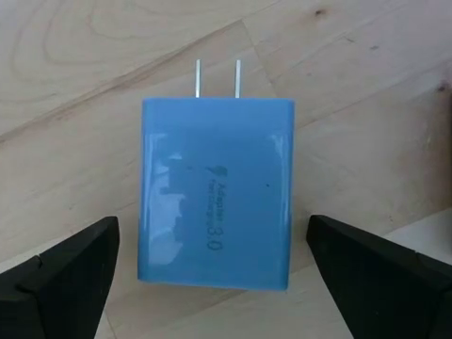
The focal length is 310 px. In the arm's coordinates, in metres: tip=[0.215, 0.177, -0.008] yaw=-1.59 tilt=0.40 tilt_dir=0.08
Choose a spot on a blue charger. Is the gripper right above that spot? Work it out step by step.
Blue charger: pixel (216, 186)
Going straight down, the gripper lands at: (213, 225)
Gap right in the picture ≈ 0.000 m
Gap up in the picture ≈ 0.013 m
Picture right, in the arm's axes = (cos(yaw), sin(yaw)) = (cos(-1.59), sin(-1.59)) = (-0.019, -1.000)
Picture up, in the arm's axes = (-sin(yaw), cos(yaw)) = (1.000, -0.019)
Move = gap right × picture right + gap up × picture up = 0.000 × (-0.019, -1.000) + 0.013 × (1.000, -0.019) = (0.013, 0.000) m
Goal = tip + move = (0.215, 0.177) + (0.013, 0.000) = (0.228, 0.177) m
Length of the move = √(0.013² + 0.000²) = 0.013 m
Lined up (within 0.02 m)? 0.013 < 0.02, so yes
